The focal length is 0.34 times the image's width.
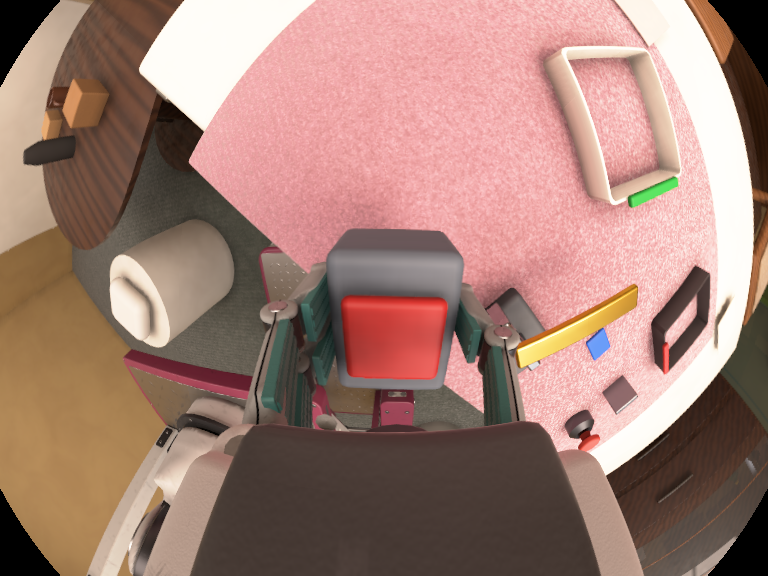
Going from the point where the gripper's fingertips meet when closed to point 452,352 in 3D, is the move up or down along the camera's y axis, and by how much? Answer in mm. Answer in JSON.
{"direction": "down", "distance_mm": 61}

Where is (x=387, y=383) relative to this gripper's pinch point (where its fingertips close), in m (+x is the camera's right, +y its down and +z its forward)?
(-0.003, 0.038, 0.001)

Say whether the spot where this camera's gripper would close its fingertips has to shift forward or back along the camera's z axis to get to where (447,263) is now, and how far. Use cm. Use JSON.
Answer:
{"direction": "back", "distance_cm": 2.8}

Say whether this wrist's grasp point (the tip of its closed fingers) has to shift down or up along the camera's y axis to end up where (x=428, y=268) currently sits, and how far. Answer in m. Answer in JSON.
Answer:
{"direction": "up", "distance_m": 0.020}

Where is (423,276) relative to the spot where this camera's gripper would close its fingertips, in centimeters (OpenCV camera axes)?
(1.1, -1.7, -2.6)

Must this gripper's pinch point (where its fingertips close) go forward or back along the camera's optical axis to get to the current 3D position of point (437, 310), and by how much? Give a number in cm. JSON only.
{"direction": "back", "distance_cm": 2.9}

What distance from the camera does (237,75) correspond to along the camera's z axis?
0.578ft

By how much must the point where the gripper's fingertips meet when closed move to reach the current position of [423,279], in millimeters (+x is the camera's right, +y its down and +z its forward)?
(11, -16, -26)

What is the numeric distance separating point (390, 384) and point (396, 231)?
82 millimetres

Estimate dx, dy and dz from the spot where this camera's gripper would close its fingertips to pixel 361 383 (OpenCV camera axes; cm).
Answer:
(-1.7, 3.9, 0.2)

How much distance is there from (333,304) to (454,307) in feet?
0.176

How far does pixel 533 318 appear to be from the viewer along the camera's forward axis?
239mm

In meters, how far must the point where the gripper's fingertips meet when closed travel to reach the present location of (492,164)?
0.164

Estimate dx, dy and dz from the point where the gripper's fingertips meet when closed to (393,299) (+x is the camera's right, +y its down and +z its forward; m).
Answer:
(-0.001, -0.008, -0.027)

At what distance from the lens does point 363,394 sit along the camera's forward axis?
1045mm

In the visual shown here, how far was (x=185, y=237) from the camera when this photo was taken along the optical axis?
2.742ft

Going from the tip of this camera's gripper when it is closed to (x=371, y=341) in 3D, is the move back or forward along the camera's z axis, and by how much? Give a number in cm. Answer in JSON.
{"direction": "back", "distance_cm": 2.1}

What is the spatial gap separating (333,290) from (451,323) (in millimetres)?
55

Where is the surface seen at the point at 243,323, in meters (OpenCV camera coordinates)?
(-0.735, 0.186, 1.222)

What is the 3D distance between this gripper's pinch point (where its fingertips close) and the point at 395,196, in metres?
0.124
